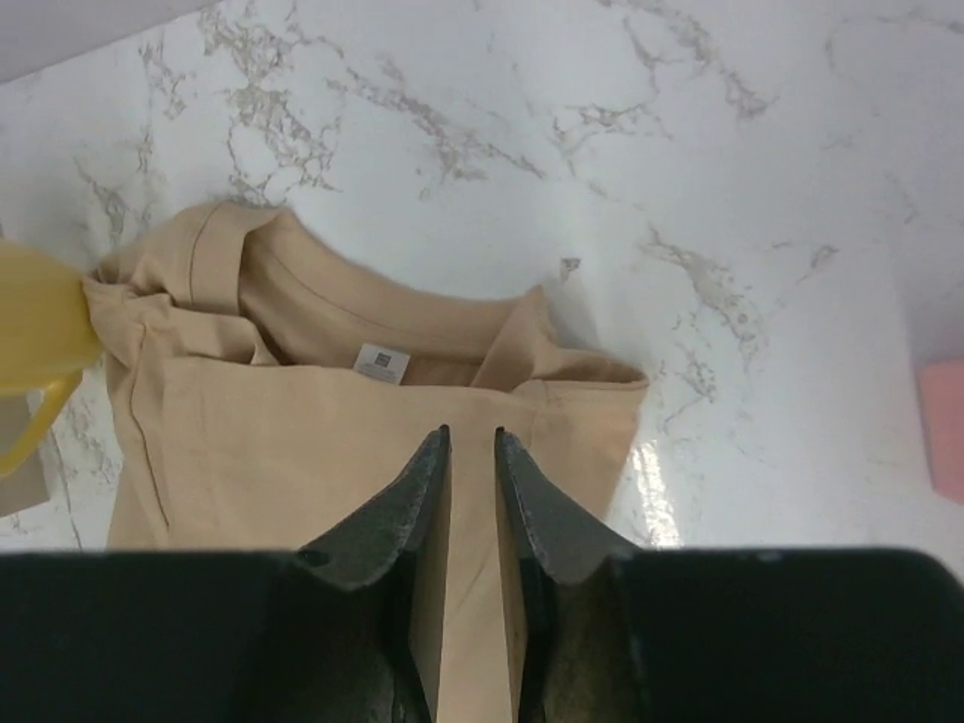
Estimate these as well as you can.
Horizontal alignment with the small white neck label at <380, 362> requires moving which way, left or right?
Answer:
Looks like left.
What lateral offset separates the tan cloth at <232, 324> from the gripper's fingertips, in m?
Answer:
My estimate is 0.115 m to the left.
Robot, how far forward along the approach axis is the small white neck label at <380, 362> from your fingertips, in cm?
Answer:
Around 10.3 cm forward.
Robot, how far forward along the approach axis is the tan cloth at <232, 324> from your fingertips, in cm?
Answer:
The tan cloth at <232, 324> is 11.5 cm ahead.
